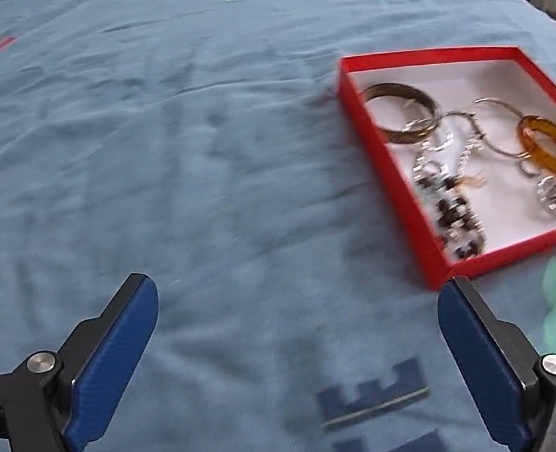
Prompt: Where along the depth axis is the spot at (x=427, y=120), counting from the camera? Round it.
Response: 0.32 m

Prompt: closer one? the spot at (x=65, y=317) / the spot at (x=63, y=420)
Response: the spot at (x=63, y=420)

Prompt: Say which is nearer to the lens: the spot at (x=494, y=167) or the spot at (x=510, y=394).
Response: the spot at (x=510, y=394)

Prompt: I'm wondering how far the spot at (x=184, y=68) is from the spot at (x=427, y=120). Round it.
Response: 0.23 m

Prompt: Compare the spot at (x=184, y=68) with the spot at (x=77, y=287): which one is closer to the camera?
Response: the spot at (x=77, y=287)

